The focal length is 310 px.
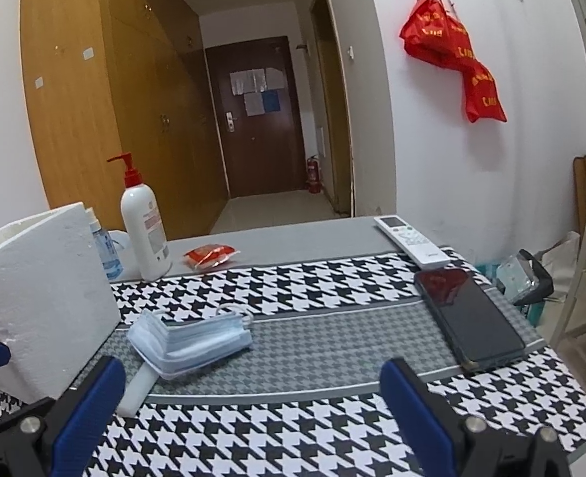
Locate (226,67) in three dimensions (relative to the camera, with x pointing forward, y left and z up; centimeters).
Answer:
(338.3, 75.5, 217.7)

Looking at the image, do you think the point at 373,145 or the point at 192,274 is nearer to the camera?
the point at 192,274

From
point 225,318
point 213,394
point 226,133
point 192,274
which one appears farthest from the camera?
point 226,133

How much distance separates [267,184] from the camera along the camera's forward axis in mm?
3968

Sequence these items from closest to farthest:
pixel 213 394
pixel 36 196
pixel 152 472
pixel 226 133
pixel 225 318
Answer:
pixel 152 472
pixel 213 394
pixel 225 318
pixel 36 196
pixel 226 133

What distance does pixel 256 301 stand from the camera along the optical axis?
0.361 metres

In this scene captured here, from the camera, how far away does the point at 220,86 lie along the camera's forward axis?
3.471m

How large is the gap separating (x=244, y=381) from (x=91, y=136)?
155.2 centimetres

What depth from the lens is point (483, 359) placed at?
216 mm

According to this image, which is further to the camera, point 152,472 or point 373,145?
point 373,145

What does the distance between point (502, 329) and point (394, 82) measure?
3.985 ft

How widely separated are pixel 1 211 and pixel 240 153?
3.059 metres

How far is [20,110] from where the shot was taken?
1.077 m

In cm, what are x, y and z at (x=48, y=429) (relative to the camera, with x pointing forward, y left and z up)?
(5.0, 6.4, -5.0)

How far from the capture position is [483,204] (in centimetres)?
136.7

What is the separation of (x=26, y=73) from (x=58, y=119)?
0.426 metres

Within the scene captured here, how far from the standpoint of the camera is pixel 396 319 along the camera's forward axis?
30.6cm

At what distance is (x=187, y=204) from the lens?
7.518 feet

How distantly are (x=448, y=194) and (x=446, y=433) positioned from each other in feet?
4.896

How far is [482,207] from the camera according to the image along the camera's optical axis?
1372 mm

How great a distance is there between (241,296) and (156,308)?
0.376ft

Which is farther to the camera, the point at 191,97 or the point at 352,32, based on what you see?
the point at 191,97

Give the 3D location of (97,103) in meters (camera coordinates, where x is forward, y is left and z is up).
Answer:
(1.202, 0.937, 0.710)
